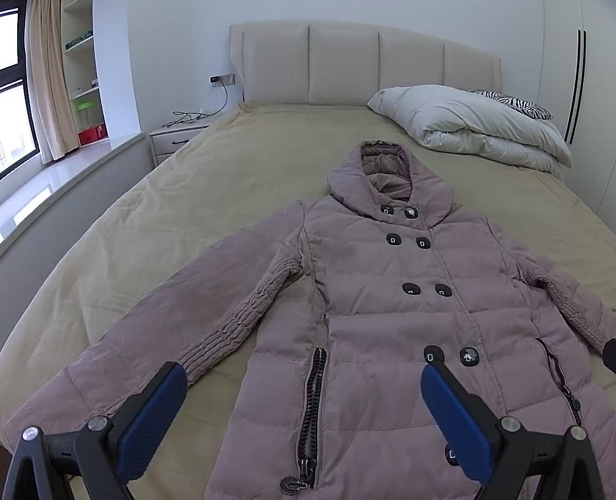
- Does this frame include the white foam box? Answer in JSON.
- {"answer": false}
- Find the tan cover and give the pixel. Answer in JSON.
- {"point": [219, 181]}
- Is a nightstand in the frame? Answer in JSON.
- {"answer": true}
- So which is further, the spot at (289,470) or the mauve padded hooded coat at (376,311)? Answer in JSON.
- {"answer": "mauve padded hooded coat at (376,311)"}
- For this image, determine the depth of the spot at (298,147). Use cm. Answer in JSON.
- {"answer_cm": 96.6}
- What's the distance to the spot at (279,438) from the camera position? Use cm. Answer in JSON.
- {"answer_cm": 21.3}
